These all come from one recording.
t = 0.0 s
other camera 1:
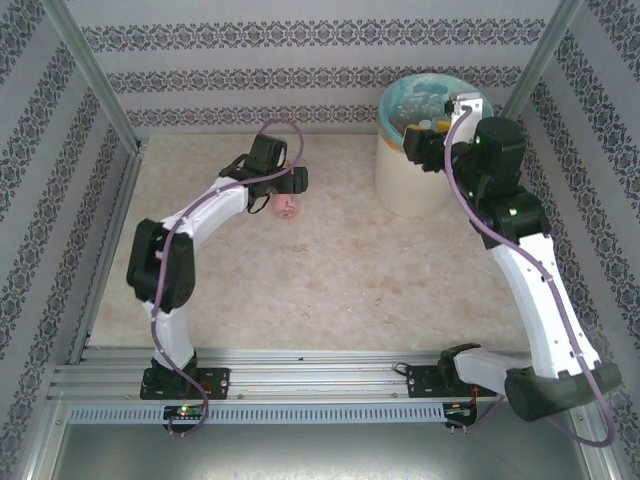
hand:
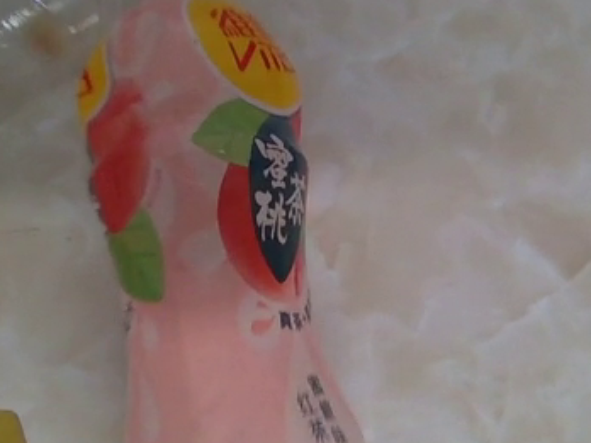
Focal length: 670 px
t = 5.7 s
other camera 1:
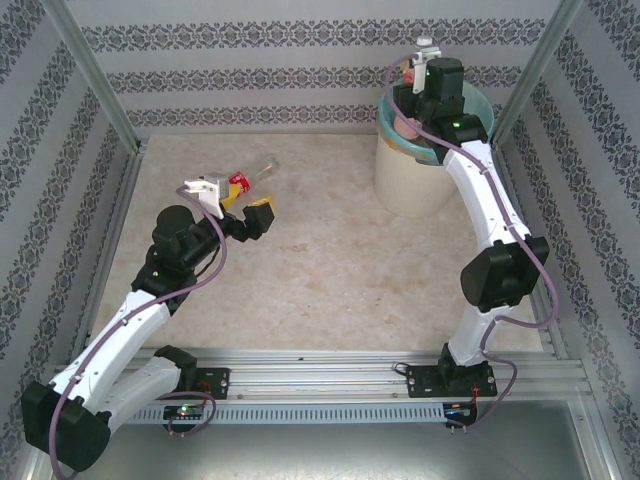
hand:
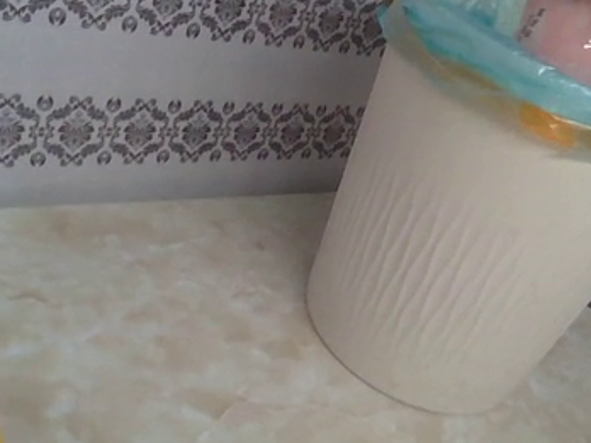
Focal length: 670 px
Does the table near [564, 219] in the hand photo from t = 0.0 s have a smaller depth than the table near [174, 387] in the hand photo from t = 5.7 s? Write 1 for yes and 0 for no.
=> 1
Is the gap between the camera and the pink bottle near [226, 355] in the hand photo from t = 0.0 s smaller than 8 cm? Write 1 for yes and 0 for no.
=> 0
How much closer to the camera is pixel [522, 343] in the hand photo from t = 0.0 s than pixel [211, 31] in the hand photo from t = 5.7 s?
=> 36.5 cm
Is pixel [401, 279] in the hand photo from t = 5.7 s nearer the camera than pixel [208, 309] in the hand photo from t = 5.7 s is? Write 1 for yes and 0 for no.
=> 1
